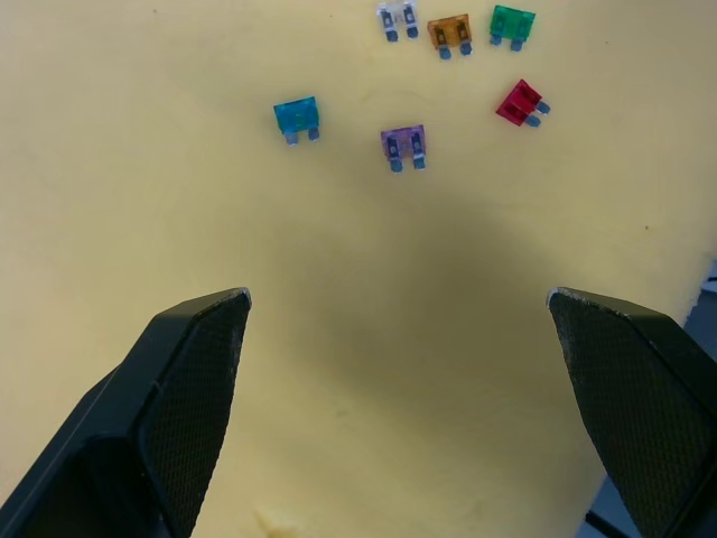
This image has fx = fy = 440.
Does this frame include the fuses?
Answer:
Yes.
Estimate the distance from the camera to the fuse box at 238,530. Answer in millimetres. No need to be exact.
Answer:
I can't tell, because I don't see any fuse box.
